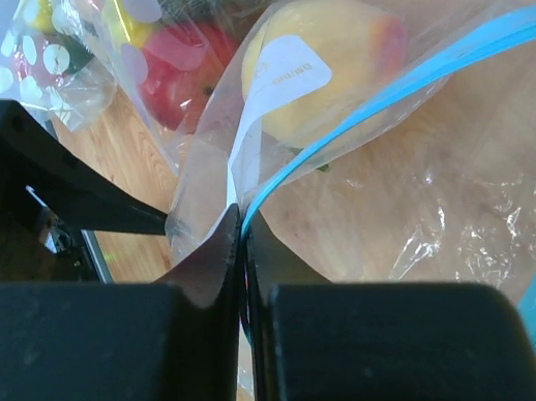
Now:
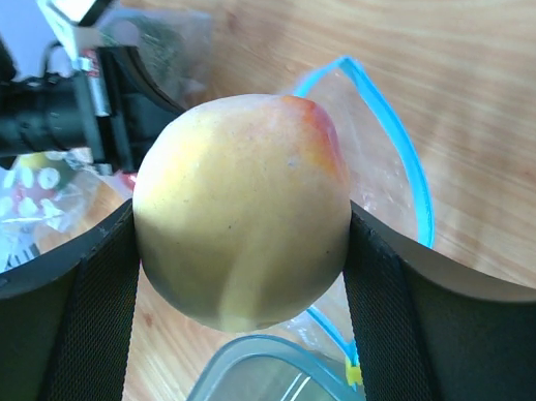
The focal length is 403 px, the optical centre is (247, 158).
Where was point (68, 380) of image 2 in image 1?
on the gripper
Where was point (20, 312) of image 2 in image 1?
on the gripper
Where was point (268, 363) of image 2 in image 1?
out of view
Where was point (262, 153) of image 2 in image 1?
moved
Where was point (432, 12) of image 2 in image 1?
out of view
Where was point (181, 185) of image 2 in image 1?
moved
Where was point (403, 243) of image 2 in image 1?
on the gripper
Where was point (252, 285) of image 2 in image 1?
moved
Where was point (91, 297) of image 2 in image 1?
on the gripper
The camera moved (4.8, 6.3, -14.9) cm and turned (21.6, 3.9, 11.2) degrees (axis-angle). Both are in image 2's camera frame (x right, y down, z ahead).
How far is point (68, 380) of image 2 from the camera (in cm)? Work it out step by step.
Match in image 1: it moves with the camera, so can't triangulate
Depth by eye ≈ 8.2 cm
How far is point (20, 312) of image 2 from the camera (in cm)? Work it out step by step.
Match in image 1: it moves with the camera, so can't triangulate
Depth by eye ≈ 6.5 cm
